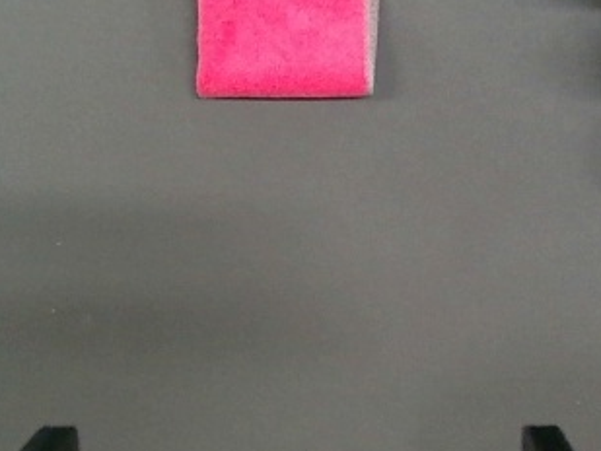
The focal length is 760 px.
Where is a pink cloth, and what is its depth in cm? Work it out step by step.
Position in the image: (286, 8)
Edges: (197, 5), (378, 5)
Apparent size = 378 - 197 = 181 px
True size: about 12.0 cm
Depth = focal length * true size / apparent size = 760 * 12.0 / 181 = 50.4 cm
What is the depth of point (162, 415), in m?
0.58
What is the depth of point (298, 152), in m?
0.54
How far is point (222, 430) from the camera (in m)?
0.59
